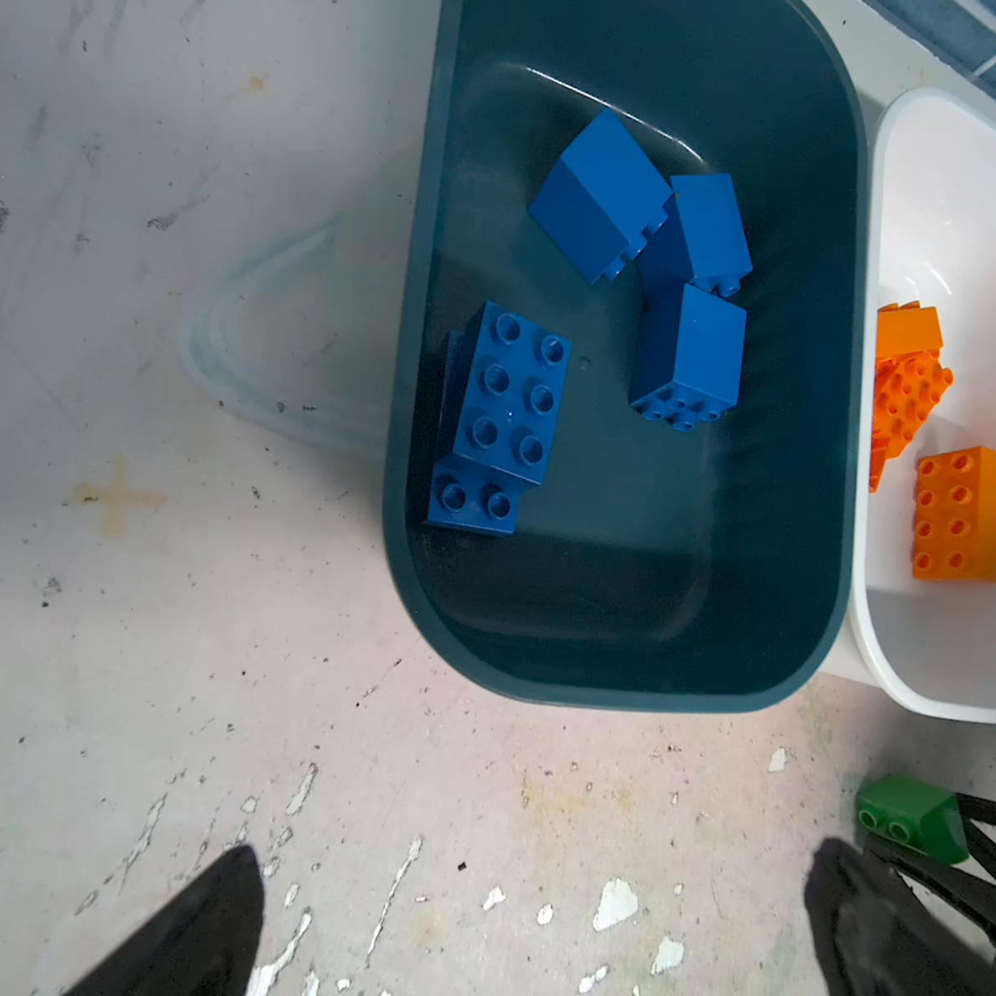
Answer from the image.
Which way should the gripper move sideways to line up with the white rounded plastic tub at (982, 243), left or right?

Right.

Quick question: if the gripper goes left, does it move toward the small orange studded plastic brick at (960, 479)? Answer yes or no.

No.

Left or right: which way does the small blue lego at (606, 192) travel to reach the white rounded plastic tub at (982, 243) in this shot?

Right.

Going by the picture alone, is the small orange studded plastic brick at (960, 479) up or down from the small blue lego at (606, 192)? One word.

Down.

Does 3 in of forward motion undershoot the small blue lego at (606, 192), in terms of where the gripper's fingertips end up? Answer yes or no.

Yes.

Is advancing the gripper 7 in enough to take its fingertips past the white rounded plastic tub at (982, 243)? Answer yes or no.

No.

